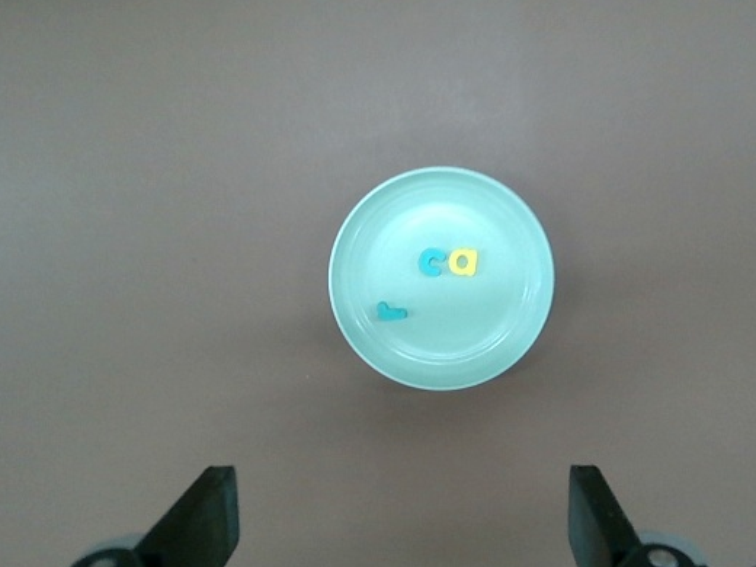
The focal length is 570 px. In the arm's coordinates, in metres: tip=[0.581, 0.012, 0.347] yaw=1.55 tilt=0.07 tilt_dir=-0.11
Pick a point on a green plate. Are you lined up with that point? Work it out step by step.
Green plate: at (444, 274)
Where the gripper would land: (431, 274)
Error right in the picture ≈ 0.011 m
Error up in the picture ≈ 0.000 m
Picture right, in the arm's axes = (cos(yaw), sin(yaw)) = (cos(1.55), sin(1.55)) = (0.021, 1.000)
Picture up, in the arm's axes = (-sin(yaw), cos(yaw)) = (-1.000, 0.021)
Move = error right · picture right + error up · picture up = 0.011 · (0.021, 1.000) + 0.000 · (-1.000, 0.021) = (0.000, 0.011) m
New position = tip + move = (0.581, 0.012) + (0.000, 0.011) = (0.581, 0.023) m
Distance to move = √(0.000² + 0.011²) = 0.011 m
Lined up (within 0.02 m)? 0.011 < 0.02, so yes
